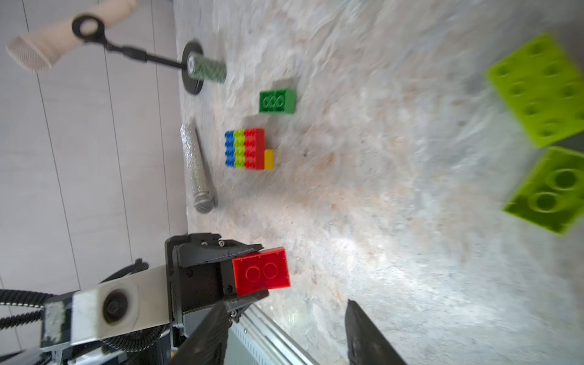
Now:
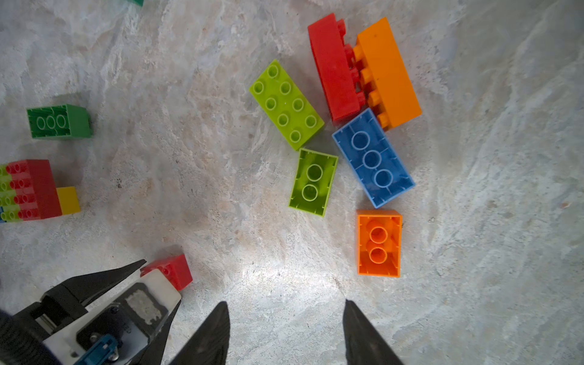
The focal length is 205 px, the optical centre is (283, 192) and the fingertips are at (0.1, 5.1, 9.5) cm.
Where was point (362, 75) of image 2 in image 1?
out of view
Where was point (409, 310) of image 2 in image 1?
out of view
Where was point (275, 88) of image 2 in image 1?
[533, 70]
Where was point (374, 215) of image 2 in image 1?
out of view
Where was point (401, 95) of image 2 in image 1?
out of view
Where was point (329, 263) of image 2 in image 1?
[537, 290]
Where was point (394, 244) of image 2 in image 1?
out of view
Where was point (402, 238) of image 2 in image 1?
out of view
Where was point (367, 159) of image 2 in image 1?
out of view
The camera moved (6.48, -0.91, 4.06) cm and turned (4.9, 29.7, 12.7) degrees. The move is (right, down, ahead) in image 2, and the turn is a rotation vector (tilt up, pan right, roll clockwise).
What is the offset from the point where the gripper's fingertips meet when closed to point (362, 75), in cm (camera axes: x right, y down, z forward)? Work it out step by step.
Match in image 1: out of view, so can't triangulate
Depth ≈ 14.6 cm
Right of the camera ≈ 5.7 cm
Down from the camera ≈ -7.8 cm
Offset = (right, down, depth) − fingertips = (5.7, -7.8, 14.6) − (0.1, 5.1, 9.5) = (5.6, -12.9, 5.1) cm
Would closing now pinch that exact spot? no
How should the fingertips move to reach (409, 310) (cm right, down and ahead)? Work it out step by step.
Match in image 1: out of view, so can't triangulate
Depth ≈ 18.7 cm
Right of the camera ≈ 11.6 cm
Down from the camera ≈ 10.0 cm
Offset = (right, down, depth) − fingertips = (11.6, 10.0, 18.7) − (0.1, 5.1, 9.5) = (11.5, 4.9, 9.2) cm
Would closing now pinch that exact spot? no
